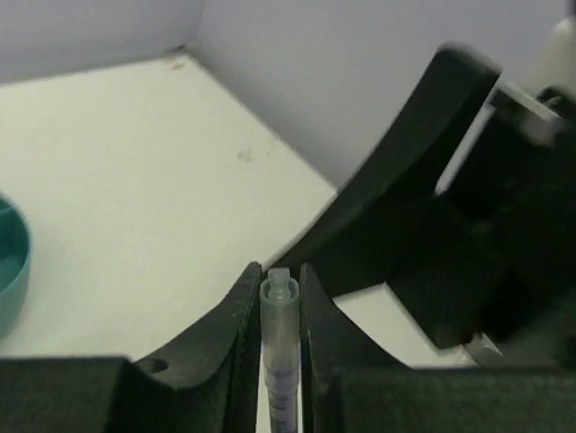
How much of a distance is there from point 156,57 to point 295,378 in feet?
2.828

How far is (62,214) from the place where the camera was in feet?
1.854

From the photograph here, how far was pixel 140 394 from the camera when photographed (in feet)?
0.134

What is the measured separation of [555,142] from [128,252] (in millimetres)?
506

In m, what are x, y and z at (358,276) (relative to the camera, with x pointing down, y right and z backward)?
(0.023, 0.027, -0.181)

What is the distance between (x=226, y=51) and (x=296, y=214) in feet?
1.259

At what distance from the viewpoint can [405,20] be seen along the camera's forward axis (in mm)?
686

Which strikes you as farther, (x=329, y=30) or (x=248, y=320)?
(x=329, y=30)

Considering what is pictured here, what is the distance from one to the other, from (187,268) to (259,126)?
0.350 metres

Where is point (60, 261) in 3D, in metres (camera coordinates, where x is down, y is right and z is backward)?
(0.049, -0.246, -0.525)

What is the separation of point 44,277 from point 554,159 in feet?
1.644

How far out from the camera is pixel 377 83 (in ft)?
2.447

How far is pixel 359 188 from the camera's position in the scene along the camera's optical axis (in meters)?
0.161

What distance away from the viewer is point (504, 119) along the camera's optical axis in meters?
0.155

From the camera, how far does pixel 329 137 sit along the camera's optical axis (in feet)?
2.732

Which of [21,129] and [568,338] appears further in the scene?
[21,129]

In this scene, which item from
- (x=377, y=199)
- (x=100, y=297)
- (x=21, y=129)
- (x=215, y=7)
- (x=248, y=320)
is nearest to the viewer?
(x=248, y=320)

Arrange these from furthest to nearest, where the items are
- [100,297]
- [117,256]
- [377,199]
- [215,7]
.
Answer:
[215,7] → [117,256] → [100,297] → [377,199]

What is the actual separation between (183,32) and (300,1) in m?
0.253

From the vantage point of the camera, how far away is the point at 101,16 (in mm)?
756

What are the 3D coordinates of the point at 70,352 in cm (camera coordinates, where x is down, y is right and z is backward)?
(13.1, -20.9, -46.5)

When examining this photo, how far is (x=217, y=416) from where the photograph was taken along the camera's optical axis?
66mm

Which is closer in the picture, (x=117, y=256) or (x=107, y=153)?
(x=117, y=256)
